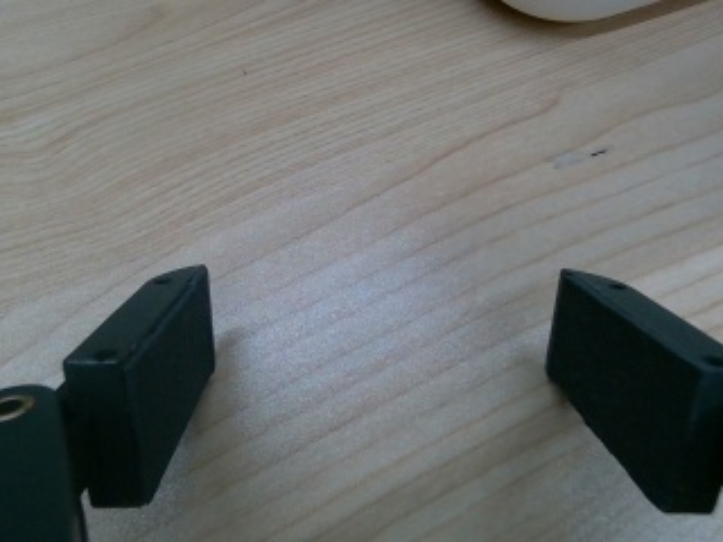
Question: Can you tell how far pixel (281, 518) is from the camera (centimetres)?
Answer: roughly 9.0cm

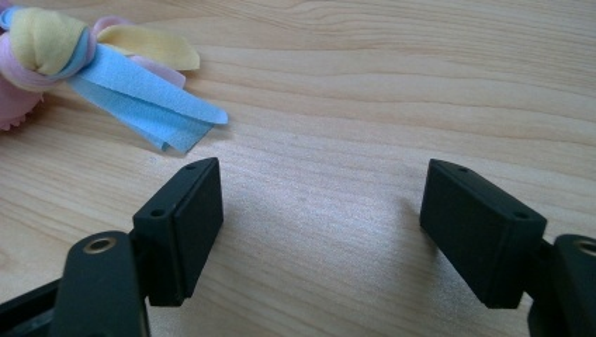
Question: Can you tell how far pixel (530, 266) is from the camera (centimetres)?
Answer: roughly 6.2cm

